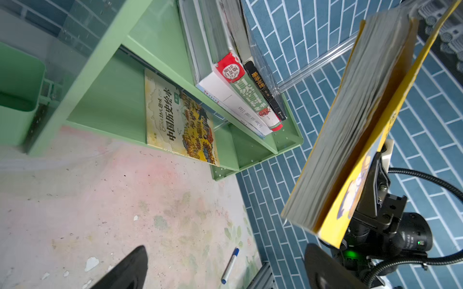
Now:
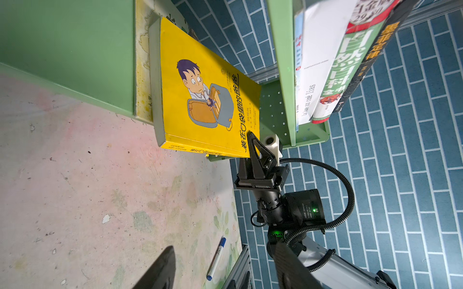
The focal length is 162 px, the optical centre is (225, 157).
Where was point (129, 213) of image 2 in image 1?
[151, 216]
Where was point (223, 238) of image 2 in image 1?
[237, 249]
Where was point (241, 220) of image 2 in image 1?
[258, 236]
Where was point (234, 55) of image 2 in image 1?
hidden
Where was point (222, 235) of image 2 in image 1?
[235, 246]
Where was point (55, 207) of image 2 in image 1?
[107, 207]
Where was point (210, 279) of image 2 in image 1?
[224, 282]
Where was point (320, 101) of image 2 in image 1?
[259, 115]
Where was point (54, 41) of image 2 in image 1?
[111, 116]
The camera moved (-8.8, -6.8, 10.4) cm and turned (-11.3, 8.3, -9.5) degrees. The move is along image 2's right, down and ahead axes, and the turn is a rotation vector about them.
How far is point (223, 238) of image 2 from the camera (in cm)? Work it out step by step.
Match in image 1: (237, 249)
Lens distortion: small, but non-square pixels can throw off triangulation
Depth by eye ≈ 56.4 cm
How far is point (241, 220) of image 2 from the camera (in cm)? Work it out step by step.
Match in image 1: (258, 236)
Lens distortion: small, but non-square pixels can throw off triangulation
Depth by eye ≈ 80.5 cm
